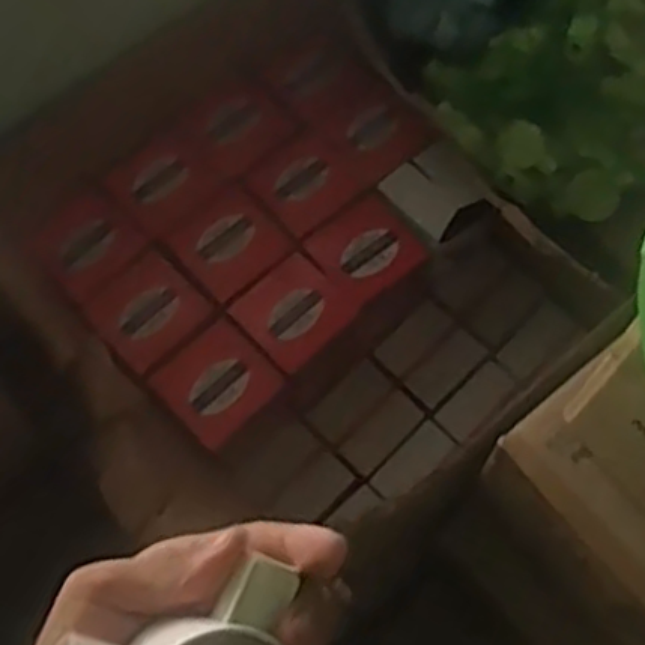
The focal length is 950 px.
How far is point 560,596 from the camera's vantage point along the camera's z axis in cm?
111.6

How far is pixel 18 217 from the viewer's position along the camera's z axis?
115.6cm

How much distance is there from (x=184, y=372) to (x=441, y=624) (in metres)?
0.444

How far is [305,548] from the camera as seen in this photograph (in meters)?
0.355

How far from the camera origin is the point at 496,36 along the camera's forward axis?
3.937 feet

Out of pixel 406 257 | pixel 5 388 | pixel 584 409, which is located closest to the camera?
pixel 584 409

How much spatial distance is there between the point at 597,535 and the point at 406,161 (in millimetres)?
602

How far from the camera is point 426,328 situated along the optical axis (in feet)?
4.319

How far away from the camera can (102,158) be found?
3.939 ft

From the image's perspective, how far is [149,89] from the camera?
1.178 m

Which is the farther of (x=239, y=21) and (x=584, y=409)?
(x=239, y=21)

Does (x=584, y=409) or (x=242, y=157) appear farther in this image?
(x=242, y=157)

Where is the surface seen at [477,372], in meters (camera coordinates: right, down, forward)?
(0.213, 0.068, 1.302)

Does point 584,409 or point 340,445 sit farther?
point 340,445

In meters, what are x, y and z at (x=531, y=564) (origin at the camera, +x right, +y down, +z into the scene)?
(0.247, 0.284, 1.126)

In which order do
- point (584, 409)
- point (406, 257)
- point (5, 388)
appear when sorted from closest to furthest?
point (584, 409), point (5, 388), point (406, 257)

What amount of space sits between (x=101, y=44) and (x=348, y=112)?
1.087 ft

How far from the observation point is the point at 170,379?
114.6cm

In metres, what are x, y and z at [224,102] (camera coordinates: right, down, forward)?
(-0.127, -0.287, 1.237)

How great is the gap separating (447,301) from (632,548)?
0.566 m

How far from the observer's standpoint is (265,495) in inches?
49.10

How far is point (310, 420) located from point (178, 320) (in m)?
0.241

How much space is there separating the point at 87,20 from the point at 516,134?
541 millimetres
